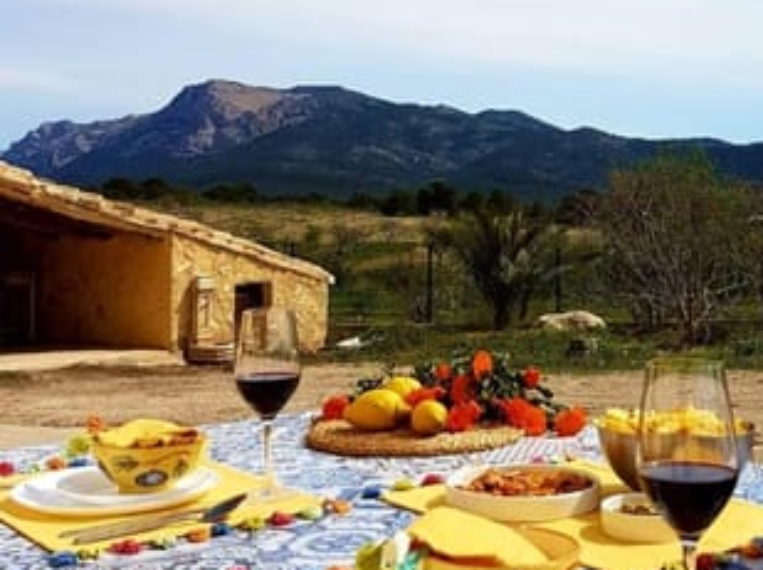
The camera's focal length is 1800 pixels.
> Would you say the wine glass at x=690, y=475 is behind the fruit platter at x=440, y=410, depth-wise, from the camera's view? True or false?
false
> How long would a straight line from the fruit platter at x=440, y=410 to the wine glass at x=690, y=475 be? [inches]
37.1
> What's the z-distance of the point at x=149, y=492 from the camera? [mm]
1838
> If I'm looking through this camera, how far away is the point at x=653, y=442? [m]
1.320
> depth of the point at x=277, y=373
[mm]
1790
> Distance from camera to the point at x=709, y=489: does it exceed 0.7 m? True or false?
true
